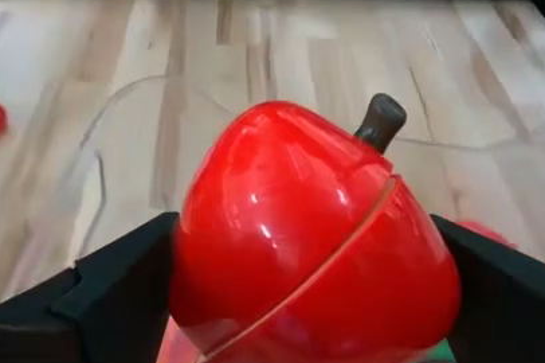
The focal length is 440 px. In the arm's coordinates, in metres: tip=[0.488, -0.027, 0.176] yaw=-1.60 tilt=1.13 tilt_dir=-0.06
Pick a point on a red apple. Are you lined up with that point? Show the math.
Red apple: at (312, 248)
Going straight down, the gripper lands at: (299, 232)
Offset right in the picture ~ -0.004 m
Offset up in the picture ~ -0.026 m
Picture right, in the arm's axes = (cos(yaw), sin(yaw)) = (cos(-1.60), sin(-1.60)) = (-0.029, -1.000)
Picture up, in the arm's axes = (-sin(yaw), cos(yaw)) = (1.000, -0.029)
Move = offset right * picture right + offset up * picture up = -0.004 * (-0.029, -1.000) + (-0.026) * (1.000, -0.029) = (-0.026, 0.005) m
Goal = tip + move = (0.488, -0.027) + (-0.026, 0.005) = (0.462, -0.022) m
Length of the move = sqrt((-0.026)**2 + 0.005**2) = 0.026 m
Lined up (within 0.02 m)? 0.026 >= 0.02, so no
